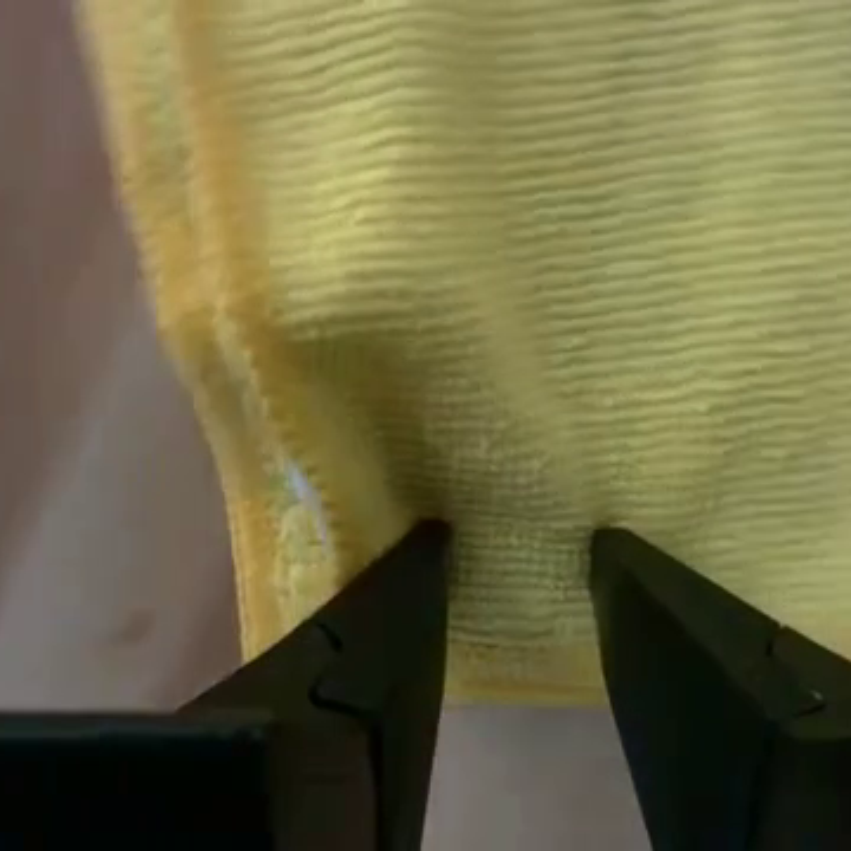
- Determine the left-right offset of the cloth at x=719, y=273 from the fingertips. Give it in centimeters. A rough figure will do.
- 2 cm right
